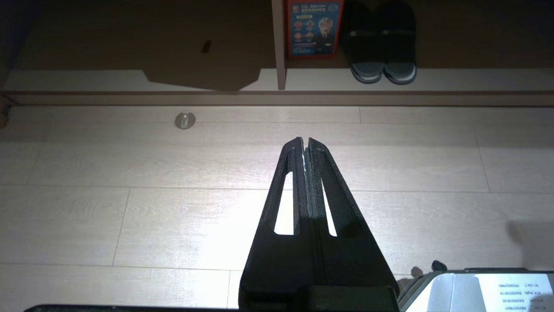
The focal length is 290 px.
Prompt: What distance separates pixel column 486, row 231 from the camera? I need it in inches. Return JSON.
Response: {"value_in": 26.7}

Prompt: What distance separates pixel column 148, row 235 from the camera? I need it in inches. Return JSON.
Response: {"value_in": 27.9}

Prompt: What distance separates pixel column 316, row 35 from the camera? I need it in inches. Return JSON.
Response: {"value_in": 29.0}

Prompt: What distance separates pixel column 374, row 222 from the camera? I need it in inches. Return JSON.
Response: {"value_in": 27.4}

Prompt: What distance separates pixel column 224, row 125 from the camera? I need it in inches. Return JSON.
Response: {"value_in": 32.4}

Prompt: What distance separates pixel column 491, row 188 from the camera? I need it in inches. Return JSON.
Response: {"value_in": 28.2}

